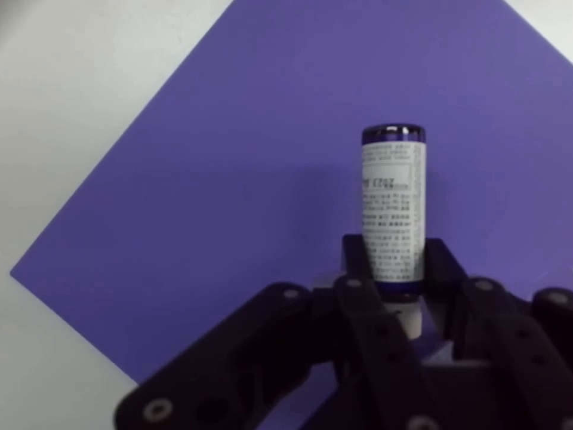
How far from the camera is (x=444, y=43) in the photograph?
0.202 metres

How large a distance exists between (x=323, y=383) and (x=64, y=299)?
0.455 ft

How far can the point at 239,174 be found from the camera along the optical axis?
217 mm

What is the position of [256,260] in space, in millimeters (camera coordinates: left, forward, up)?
(14, 220, -23)

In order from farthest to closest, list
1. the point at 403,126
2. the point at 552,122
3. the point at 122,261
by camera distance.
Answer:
1. the point at 122,261
2. the point at 552,122
3. the point at 403,126

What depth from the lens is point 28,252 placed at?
231 millimetres

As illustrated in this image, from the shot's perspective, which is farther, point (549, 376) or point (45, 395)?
point (45, 395)

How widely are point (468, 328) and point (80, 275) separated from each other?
0.624 ft

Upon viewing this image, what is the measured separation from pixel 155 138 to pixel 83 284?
83mm

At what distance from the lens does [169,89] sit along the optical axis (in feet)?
0.710

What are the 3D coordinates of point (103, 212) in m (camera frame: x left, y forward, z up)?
(0.091, 0.225, 0.001)

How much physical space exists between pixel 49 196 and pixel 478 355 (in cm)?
21.0

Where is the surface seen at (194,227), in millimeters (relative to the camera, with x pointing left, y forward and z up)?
(45, 221, -6)

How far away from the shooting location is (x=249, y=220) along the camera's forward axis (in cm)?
21.8

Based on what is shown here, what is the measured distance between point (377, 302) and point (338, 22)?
0.146m

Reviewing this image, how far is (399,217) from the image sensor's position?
0.514ft

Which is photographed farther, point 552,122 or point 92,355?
point 92,355

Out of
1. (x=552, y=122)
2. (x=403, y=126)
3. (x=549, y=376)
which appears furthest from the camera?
(x=552, y=122)

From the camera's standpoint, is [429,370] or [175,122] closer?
[429,370]

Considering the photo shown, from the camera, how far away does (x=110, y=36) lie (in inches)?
8.58

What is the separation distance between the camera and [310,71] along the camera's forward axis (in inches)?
8.24

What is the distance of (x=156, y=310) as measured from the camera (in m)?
0.227

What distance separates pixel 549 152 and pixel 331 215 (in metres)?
0.108
